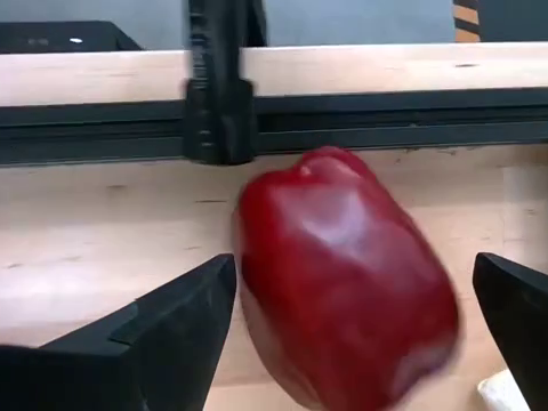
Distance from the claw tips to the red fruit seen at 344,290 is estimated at 0.013 m.
